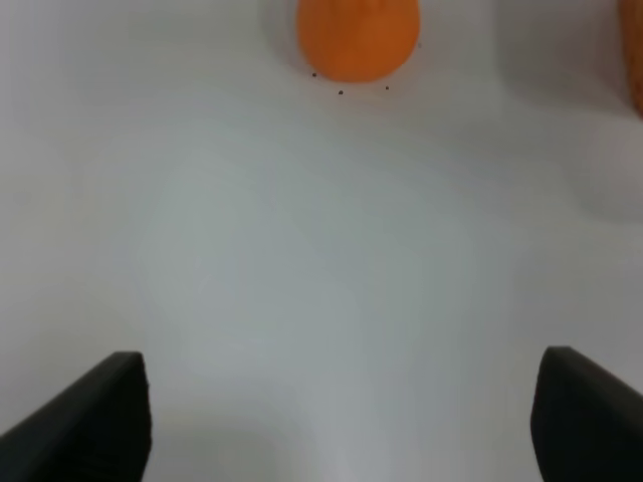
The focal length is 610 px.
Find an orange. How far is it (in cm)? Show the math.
Pixel: (356, 40)
Edges: (298, 41), (416, 41)
Span in pixels = 416 - 298 = 118 px
Physical span ≈ 7.9 cm
Depth = focal length · physical span / span in pixels = 610 · 7.9 / 118 = 40.8 cm
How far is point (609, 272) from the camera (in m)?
0.409
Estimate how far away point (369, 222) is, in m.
0.415
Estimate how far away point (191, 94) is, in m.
0.437
